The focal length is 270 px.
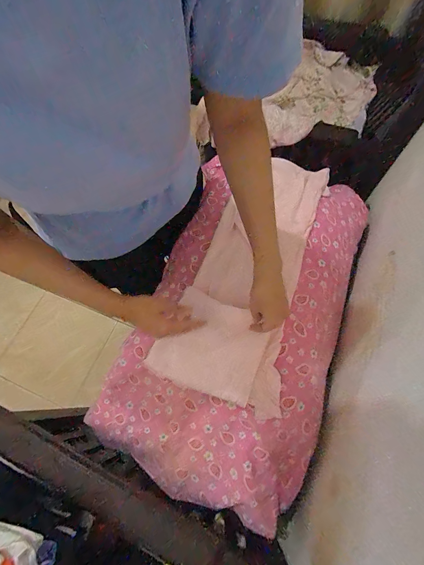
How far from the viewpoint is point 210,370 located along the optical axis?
1.591 feet

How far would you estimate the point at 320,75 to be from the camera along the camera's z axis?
1106mm

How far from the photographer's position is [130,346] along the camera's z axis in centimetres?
57.2

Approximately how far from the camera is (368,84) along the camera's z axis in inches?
39.63

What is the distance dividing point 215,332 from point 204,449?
0.782 feet

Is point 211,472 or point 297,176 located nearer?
point 211,472

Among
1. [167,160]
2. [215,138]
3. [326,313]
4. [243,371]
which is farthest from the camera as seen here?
[326,313]

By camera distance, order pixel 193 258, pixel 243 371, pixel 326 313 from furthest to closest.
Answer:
pixel 193 258
pixel 326 313
pixel 243 371

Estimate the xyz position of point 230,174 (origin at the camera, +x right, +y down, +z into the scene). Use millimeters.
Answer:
(26, -153, 379)

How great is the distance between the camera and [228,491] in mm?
500

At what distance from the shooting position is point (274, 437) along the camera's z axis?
1.629 ft

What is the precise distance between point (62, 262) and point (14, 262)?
63 mm

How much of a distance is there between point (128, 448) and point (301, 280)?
524mm

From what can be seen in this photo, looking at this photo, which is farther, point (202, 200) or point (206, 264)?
point (202, 200)

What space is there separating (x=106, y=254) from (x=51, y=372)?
4.012 ft

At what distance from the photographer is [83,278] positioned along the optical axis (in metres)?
0.45

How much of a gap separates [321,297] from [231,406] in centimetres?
28.7

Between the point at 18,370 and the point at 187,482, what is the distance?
1.18m

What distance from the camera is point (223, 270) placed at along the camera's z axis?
1.877 ft

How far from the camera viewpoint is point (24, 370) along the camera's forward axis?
132.3 cm

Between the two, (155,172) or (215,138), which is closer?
(215,138)

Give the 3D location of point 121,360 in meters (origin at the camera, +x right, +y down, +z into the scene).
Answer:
(-0.195, 0.168, 0.577)

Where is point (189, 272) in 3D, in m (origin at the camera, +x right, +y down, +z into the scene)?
(-0.051, -0.022, 0.604)
